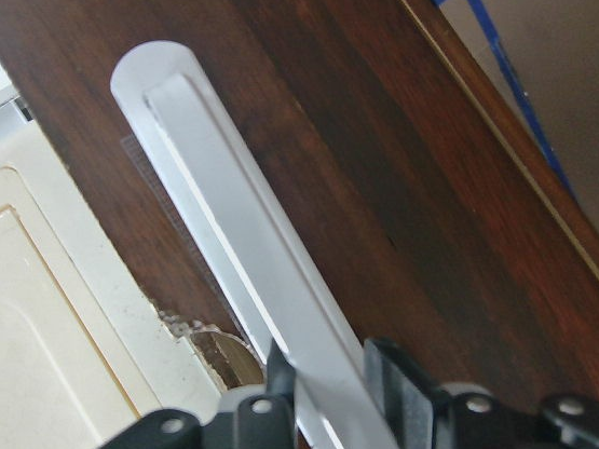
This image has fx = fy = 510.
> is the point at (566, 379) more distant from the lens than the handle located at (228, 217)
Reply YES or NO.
YES.
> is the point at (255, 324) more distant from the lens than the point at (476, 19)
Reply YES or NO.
NO.
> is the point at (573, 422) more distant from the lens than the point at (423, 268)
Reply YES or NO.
NO.
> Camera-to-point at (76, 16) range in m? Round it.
0.17
